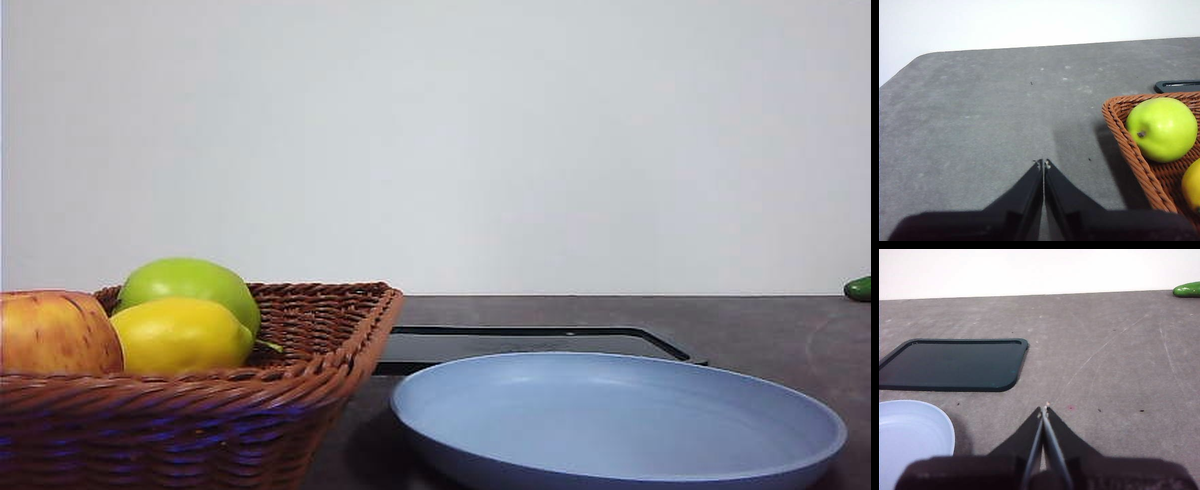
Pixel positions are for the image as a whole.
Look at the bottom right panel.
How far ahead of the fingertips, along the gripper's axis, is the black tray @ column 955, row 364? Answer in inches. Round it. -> 11 in ahead.
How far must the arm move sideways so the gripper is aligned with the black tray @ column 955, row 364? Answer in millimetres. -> Roughly 158 mm to the left.
